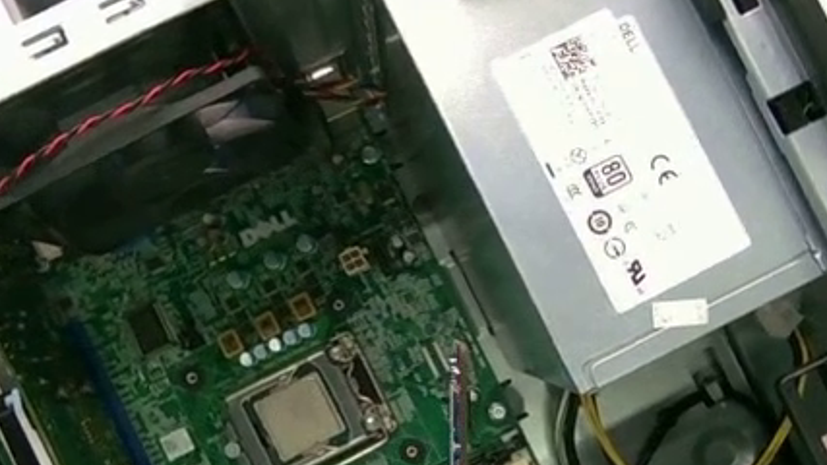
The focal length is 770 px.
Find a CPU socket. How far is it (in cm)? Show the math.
Location: (316, 415)
Opposite edges: (242, 455), (375, 383)
Apparent span = √((375 − 242)² + (455 − 383)²) = 151 px
True span ≈ 6.8 cm
Depth = focal length × true span / apparent span = 770 × 6.8 / 151 = 34.7 cm
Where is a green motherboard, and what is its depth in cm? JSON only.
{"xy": [221, 386], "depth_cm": 35.1}
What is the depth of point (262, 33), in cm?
24.0
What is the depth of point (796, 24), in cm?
20.2
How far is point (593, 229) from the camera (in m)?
0.21
